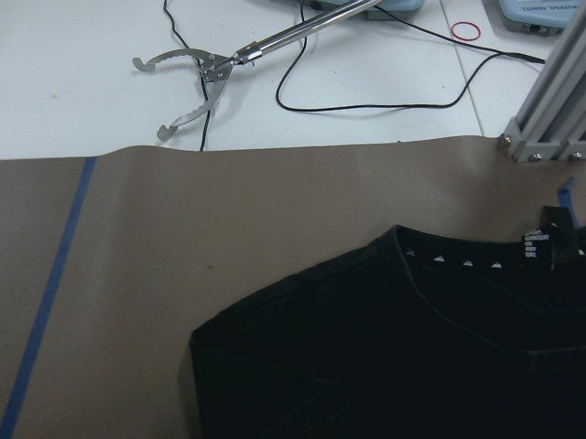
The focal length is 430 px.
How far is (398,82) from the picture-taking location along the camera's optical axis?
56.8 cm

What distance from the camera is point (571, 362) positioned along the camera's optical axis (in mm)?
271

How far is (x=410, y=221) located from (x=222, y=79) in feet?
1.11

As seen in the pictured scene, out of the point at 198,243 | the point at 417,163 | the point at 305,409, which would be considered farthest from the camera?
the point at 417,163

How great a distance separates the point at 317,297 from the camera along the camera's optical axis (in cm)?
30.2

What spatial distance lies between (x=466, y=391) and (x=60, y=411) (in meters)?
0.26

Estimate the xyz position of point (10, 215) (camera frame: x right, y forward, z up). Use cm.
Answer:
(-24.1, 36.1, 0.6)

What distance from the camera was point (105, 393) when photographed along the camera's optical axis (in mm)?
283

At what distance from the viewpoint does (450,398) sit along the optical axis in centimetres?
26.4

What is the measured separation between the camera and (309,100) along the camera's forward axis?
1.835 ft

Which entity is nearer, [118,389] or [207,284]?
[118,389]

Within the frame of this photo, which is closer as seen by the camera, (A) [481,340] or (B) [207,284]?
(A) [481,340]

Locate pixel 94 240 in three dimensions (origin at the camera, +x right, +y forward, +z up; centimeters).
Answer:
(-16.0, 34.3, -1.5)

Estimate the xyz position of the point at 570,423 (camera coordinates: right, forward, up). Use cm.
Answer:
(16.7, 25.4, -12.2)

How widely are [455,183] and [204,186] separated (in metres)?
0.21

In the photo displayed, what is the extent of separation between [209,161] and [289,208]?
0.288 feet

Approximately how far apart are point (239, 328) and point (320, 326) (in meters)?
0.06

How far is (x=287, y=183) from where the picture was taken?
36.2 centimetres

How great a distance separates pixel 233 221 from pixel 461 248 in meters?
0.18

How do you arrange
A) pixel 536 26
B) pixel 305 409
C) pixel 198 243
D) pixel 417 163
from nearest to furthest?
pixel 305 409 < pixel 198 243 < pixel 417 163 < pixel 536 26

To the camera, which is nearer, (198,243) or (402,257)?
(402,257)

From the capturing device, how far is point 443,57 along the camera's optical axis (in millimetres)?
588

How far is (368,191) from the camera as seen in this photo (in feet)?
1.16
